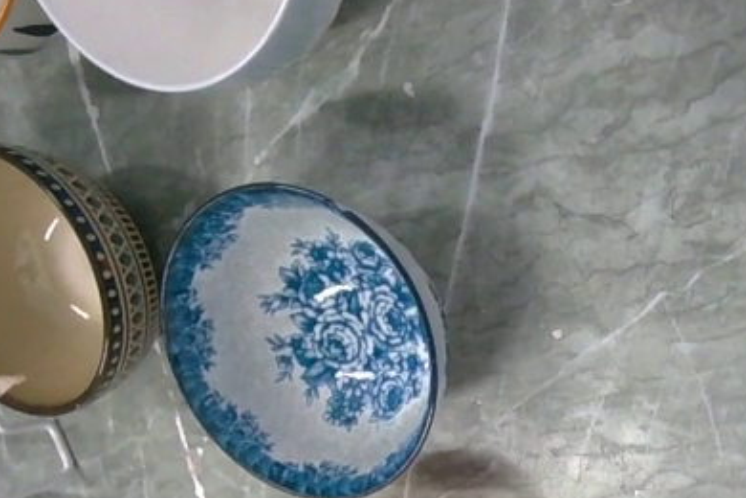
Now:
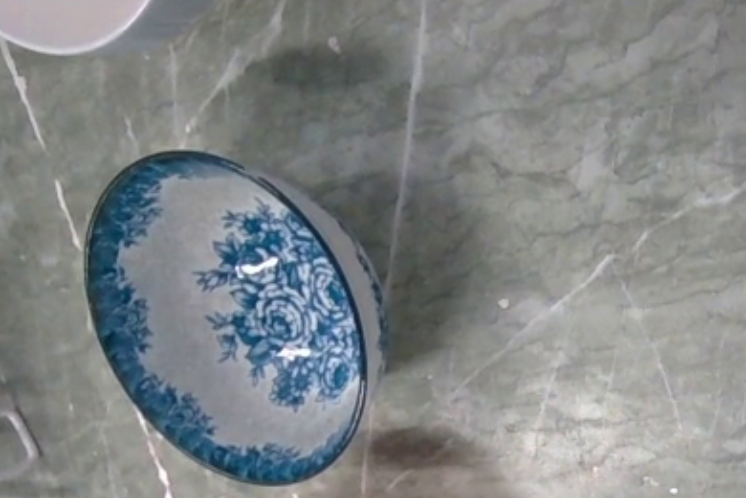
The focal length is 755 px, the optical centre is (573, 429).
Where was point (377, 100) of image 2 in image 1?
[447, 142]
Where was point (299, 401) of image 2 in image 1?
[352, 421]
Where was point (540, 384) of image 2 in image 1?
[587, 410]
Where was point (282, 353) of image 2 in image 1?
[337, 375]
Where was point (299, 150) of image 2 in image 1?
[366, 184]
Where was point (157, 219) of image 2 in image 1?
[232, 245]
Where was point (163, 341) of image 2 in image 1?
[226, 360]
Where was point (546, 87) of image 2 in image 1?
[610, 136]
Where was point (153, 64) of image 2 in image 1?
[229, 99]
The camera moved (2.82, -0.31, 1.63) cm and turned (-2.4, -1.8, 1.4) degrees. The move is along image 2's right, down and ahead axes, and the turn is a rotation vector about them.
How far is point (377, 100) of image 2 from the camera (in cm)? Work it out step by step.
Match in image 1: (447, 142)
Lens distortion: small
With the camera's turn undone = (447, 142) rotated by (2.4, 1.8, -1.4) degrees = (462, 110)
Disparity in x = 462 - 377 = 85 px
Pixels from centre = 462 - 573 = -111 px
Depth = (focal length · move right - pixels from centre · move ahead) / disparity = (755 · 2.82 - (-111) · 1.63) / 85 = (2129.1 - (-180.93)) / 85 = 2310.03 / 85 = 27.2 cm
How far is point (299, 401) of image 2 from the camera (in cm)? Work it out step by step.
Match in image 1: (352, 421)
Lens distortion: small
With the camera's turn undone = (352, 421) rotated by (2.4, 1.8, -1.4) degrees = (377, 395)
Disparity in x = 377 - 299 = 78 px
Pixels from centre = 377 - 573 = -196 px
Depth = (focal length · move right - pixels from centre · move ahead) / disparity = (755 · 2.82 - (-196) · 1.63) / 78 = (2129.1 - (-319.48)) / 78 = 2448.58 / 78 = 31.4 cm
